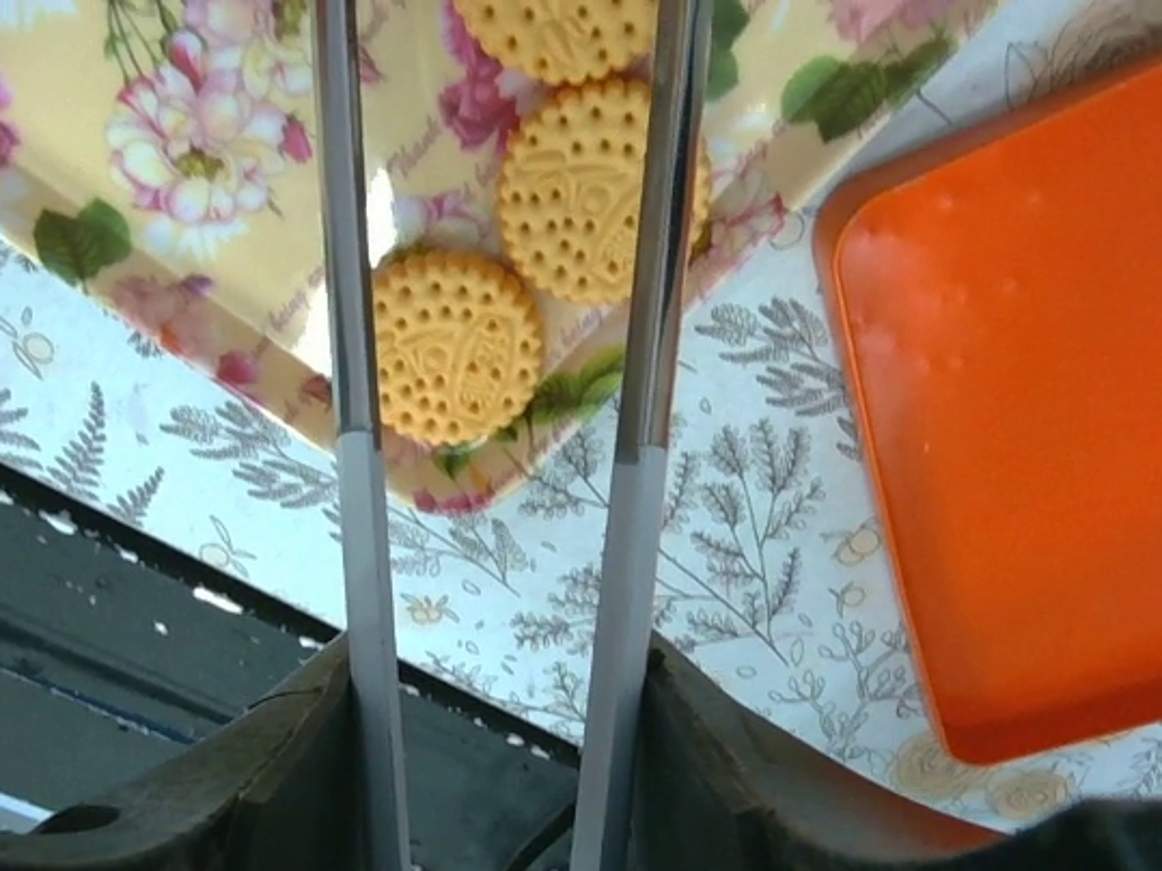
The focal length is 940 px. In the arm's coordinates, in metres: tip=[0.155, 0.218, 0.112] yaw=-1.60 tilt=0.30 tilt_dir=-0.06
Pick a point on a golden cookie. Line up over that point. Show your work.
Golden cookie: pixel (455, 318)
Where the gripper would land: (501, 391)
Gap right in the image ≈ -0.010 m
Gap up in the image ≈ 0.020 m
Image right, in the arm's axes = (cos(yaw), sin(yaw)) = (cos(-1.60), sin(-1.60)) = (-0.029, -1.000)
Image up, in the arm's axes = (-sin(yaw), cos(yaw)) = (1.000, -0.029)
Move = gap right · image right + gap up · image up = -0.010 · (-0.029, -1.000) + 0.020 · (1.000, -0.029) = (0.020, 0.009) m
Goal = tip + move = (0.155, 0.218) + (0.020, 0.009) = (0.175, 0.227) m
Distance to move = √(0.020² + 0.009²) = 0.022 m
Lined up already (within 0.02 m)? 0.022 ≥ 0.02, so no
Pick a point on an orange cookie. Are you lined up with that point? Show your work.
Orange cookie: pixel (563, 42)
Where the gripper would land: (501, 391)
Gap right in the image ≈ 0.014 m
Gap up in the image ≈ 0.077 m
Image right, in the arm's axes = (cos(yaw), sin(yaw)) = (cos(-1.60), sin(-1.60)) = (-0.029, -1.000)
Image up, in the arm's axes = (-sin(yaw), cos(yaw)) = (1.000, -0.029)
Move = gap right · image right + gap up · image up = 0.014 · (-0.029, -1.000) + 0.077 · (1.000, -0.029) = (0.077, -0.016) m
Goal = tip + move = (0.155, 0.218) + (0.077, -0.016) = (0.232, 0.202) m
Distance to move = √(0.077² + (-0.016)²) = 0.079 m
Lined up (within 0.02 m)? 0.079 ≥ 0.02, so no
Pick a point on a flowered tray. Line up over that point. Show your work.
Flowered tray: pixel (100, 119)
Where the gripper would land: (501, 391)
Gap right in the image ≈ -0.087 m
Gap up in the image ≈ 0.062 m
Image right, in the arm's axes = (cos(yaw), sin(yaw)) = (cos(-1.60), sin(-1.60)) = (-0.029, -1.000)
Image up, in the arm's axes = (-sin(yaw), cos(yaw)) = (1.000, -0.029)
Move = gap right · image right + gap up · image up = -0.087 · (-0.029, -1.000) + 0.062 · (1.000, -0.029) = (0.065, 0.085) m
Goal = tip + move = (0.155, 0.218) + (0.065, 0.085) = (0.220, 0.303) m
Distance to move = √(0.065² + 0.085²) = 0.107 m
Lined up already (within 0.02 m)? 0.107 ≥ 0.02, so no
